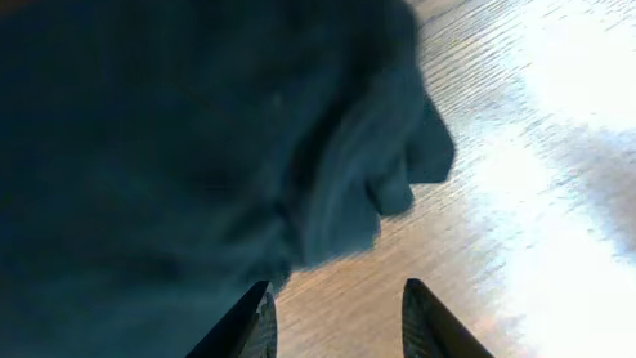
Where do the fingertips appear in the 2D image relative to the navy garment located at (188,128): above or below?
below
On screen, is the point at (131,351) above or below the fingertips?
below
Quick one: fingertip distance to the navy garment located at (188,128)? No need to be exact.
4 in
